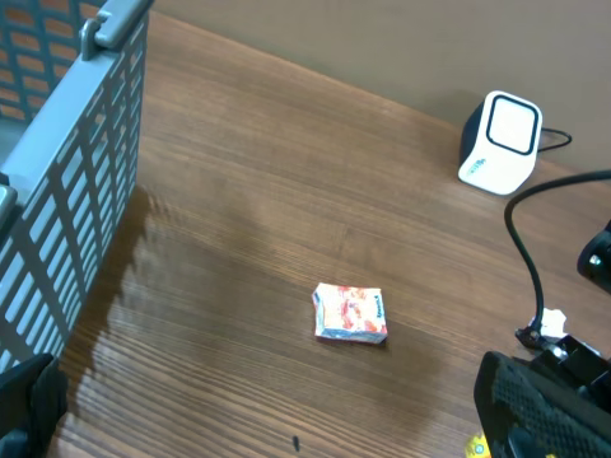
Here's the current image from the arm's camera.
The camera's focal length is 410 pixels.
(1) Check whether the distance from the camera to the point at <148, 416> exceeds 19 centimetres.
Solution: Yes.
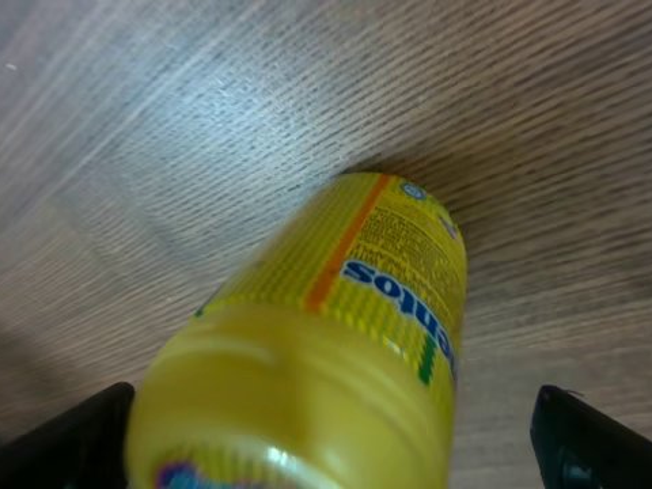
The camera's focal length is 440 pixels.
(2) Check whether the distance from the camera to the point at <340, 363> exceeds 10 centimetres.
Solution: No.
